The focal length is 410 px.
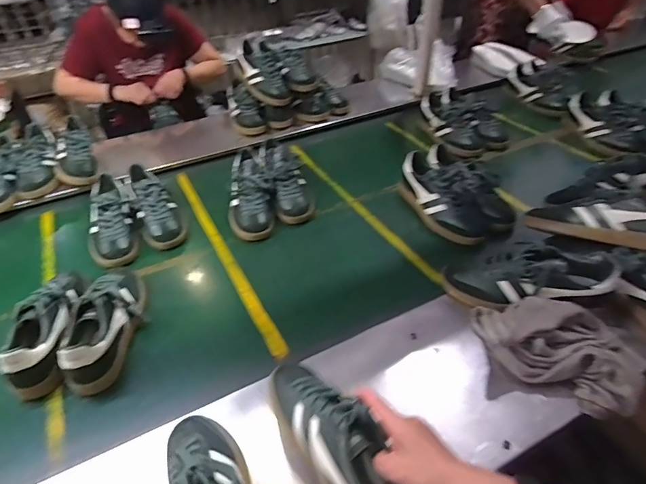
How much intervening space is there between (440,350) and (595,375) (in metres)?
0.21

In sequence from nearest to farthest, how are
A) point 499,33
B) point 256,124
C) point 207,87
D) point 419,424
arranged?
point 419,424 → point 256,124 → point 499,33 → point 207,87

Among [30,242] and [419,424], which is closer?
[419,424]

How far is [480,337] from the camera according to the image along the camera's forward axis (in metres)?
0.68

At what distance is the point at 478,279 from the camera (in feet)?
2.35

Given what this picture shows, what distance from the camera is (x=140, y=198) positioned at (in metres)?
0.94

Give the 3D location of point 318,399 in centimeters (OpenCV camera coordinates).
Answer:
(-0.6, 18.7, 48.6)

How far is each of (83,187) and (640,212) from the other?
123.5cm

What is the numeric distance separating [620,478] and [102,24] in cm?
178.1

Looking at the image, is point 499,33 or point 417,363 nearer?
point 417,363

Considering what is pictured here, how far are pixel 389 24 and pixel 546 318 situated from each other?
239.9cm

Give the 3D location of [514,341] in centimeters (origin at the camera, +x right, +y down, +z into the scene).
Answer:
(28.1, 14.7, 60.6)

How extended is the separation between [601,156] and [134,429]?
129.6cm

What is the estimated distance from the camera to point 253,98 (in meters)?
1.29

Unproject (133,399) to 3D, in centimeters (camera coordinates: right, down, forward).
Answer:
(-31.8, 26.4, 68.0)

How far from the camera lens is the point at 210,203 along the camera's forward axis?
101.8 centimetres

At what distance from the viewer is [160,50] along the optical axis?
153.1 centimetres

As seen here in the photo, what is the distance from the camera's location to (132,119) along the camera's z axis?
54.99 inches

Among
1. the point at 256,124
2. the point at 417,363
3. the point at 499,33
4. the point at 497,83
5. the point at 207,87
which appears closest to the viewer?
the point at 417,363

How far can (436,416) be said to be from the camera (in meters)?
0.60

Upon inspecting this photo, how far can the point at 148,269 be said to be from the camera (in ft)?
2.70

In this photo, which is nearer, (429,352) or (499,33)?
(429,352)

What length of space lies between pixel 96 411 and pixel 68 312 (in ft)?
0.59
